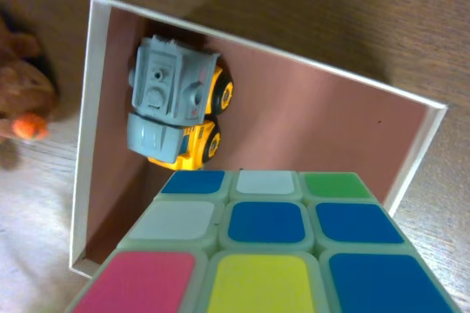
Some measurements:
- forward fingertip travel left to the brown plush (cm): 16.1
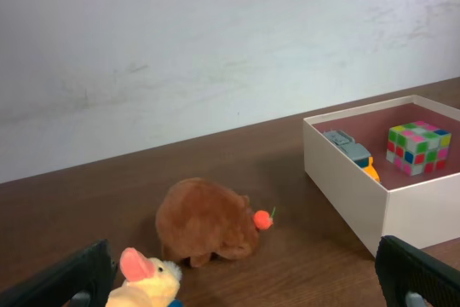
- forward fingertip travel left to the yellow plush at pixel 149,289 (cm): 9.3
